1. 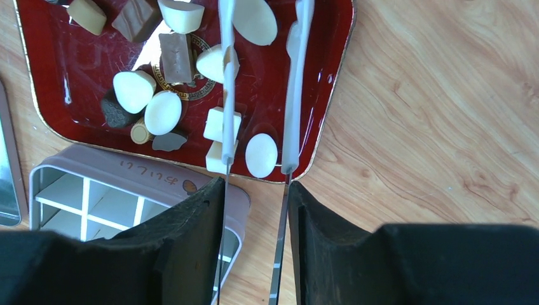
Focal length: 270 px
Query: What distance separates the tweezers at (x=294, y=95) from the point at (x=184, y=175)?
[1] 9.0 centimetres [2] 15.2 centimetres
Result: 2
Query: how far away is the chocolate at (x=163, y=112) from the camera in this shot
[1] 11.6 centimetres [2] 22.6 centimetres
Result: 2
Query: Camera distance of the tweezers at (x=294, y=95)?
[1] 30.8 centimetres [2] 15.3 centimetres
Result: 2
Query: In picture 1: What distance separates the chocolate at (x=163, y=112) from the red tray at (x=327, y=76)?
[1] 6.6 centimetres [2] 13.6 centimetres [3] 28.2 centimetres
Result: 2
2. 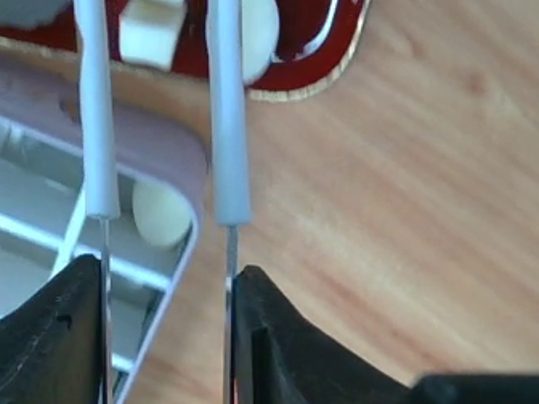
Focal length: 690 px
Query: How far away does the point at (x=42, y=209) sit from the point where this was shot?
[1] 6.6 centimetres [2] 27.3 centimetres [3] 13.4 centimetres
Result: 2
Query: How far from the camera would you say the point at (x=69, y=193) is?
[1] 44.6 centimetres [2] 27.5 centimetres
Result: 2
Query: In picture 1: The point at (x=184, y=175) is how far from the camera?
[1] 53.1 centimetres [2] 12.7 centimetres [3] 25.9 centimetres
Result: 3
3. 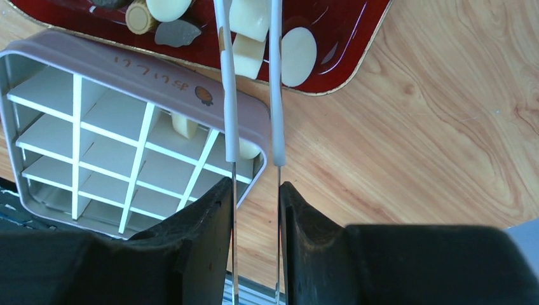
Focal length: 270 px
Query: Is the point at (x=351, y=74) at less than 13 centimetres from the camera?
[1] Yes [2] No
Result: 2
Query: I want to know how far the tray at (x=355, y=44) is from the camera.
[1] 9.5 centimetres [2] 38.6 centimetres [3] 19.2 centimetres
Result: 3
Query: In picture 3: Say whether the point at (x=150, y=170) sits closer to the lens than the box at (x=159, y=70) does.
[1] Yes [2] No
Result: 2
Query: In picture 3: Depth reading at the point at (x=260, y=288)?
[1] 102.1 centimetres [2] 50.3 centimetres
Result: 2
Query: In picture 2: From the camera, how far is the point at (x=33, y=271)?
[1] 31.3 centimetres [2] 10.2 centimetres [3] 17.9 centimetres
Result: 1
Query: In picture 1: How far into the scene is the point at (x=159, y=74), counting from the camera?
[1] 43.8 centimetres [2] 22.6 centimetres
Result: 2
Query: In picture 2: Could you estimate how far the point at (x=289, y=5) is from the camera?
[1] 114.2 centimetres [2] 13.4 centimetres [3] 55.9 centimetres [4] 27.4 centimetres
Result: 4
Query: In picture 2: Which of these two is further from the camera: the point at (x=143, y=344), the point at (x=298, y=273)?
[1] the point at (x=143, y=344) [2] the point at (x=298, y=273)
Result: 2
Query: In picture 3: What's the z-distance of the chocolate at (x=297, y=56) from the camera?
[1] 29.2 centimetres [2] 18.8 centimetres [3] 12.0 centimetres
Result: 2
